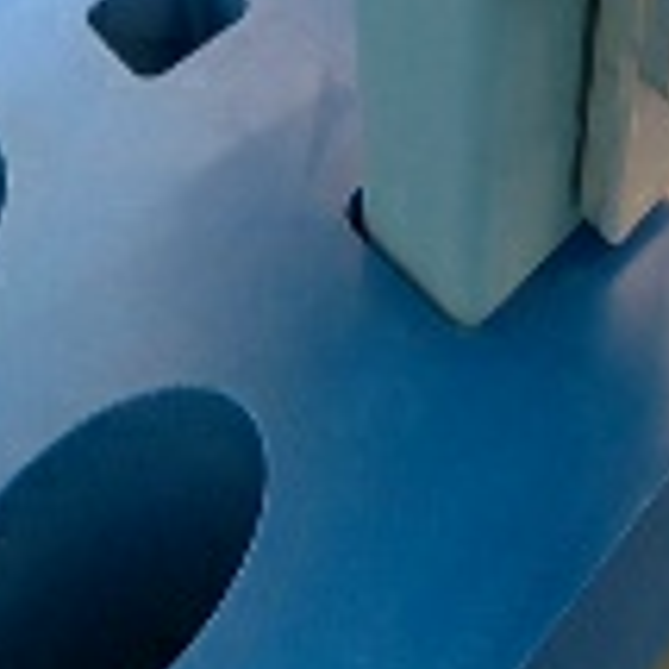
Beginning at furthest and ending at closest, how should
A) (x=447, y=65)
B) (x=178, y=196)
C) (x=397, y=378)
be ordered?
(x=178, y=196)
(x=397, y=378)
(x=447, y=65)

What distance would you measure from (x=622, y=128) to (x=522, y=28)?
0.83 inches

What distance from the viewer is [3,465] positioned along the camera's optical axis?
0.138 m

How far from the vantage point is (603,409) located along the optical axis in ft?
0.422

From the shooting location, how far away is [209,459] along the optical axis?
151mm

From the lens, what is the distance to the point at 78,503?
5.87 inches

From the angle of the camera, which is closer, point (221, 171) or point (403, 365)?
point (403, 365)

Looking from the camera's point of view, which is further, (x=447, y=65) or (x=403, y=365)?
(x=403, y=365)

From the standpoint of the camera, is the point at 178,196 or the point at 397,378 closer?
the point at 397,378

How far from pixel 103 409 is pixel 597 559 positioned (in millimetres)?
68

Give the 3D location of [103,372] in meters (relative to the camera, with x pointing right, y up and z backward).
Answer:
(-0.032, -0.004, -0.144)

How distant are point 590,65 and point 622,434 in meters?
0.037

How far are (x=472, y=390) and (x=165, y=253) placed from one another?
51 millimetres

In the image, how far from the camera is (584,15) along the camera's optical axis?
118mm

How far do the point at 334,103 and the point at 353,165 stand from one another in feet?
0.041

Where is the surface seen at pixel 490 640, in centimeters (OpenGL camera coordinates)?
(1.9, -2.7, -11.6)

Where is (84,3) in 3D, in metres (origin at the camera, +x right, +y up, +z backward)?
(-0.045, 0.046, -0.189)

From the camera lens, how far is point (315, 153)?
6.28 inches

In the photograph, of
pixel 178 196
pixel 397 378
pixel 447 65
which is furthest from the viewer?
pixel 178 196

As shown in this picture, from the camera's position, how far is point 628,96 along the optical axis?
120mm

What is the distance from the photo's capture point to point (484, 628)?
0.383ft

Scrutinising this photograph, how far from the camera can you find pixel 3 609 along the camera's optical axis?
0.472ft

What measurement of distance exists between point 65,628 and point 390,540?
5.7cm
